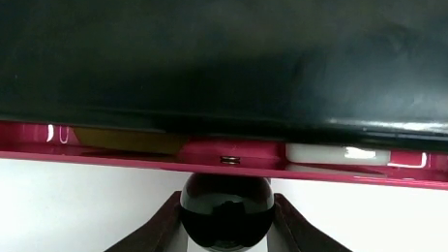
**Question:** Need depth of the drawer at <112, 150> from the camera.
**Answer:** 12 cm

**Question:** How far off is the box at <228, 14> from the hand's fingertips?
**Answer:** 8 cm

**Question:** The drawer at <112, 150>, left of the hand or right of it?
**Answer:** left

